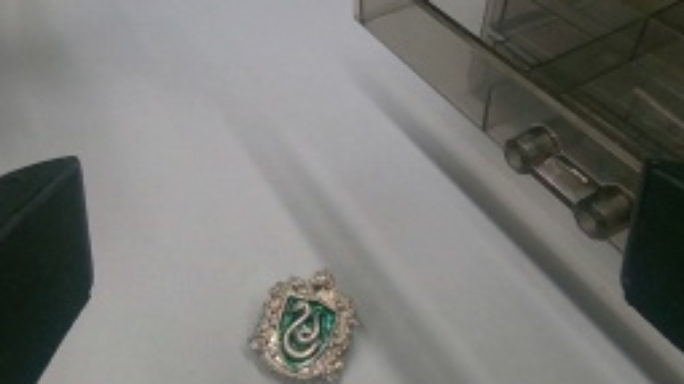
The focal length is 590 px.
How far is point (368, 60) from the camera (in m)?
0.330
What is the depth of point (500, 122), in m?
0.173
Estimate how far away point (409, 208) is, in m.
0.250
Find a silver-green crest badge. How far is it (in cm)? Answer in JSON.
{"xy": [301, 337], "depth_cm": 19.8}
